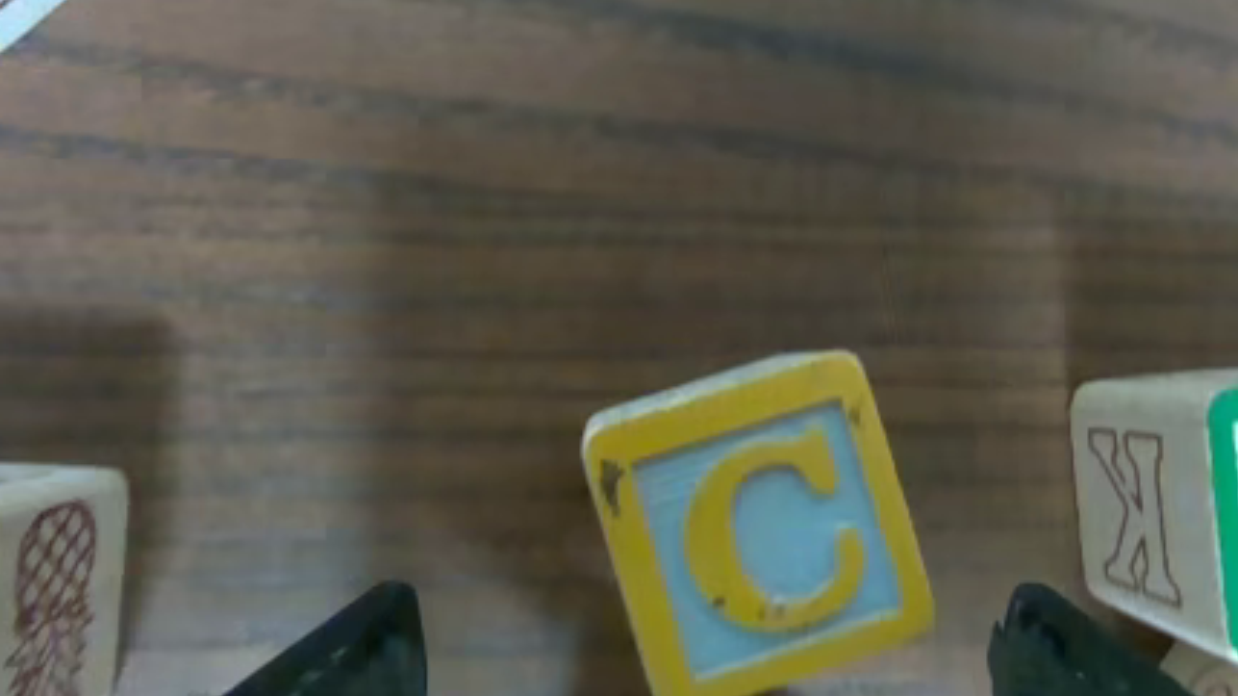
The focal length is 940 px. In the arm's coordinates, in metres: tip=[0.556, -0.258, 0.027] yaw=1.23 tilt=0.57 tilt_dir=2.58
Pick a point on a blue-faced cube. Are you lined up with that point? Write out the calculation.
Blue-faced cube: pixel (743, 483)
Going straight down, the gripper lands at: (693, 642)
Gap right in the picture ≈ 0.004 m
Gap up in the picture ≈ 0.016 m
Picture right, in the arm's axes = (cos(yaw), sin(yaw)) = (cos(1.23), sin(1.23)) = (0.334, 0.942)
Picture up, in the arm's axes = (-sin(yaw), cos(yaw)) = (-0.942, 0.334)
Move = gap right × picture right + gap up × picture up = 0.004 × (0.334, 0.942) + 0.016 × (-0.942, 0.334) = (-0.014, 0.009) m
Target = tip + move = (0.556, -0.258) + (-0.014, 0.009) = (0.542, -0.249) m
Distance to move = √((-0.014)² + 0.009²) = 0.017 m
Lined up (within 0.02 m)? 0.017 < 0.02, so yes
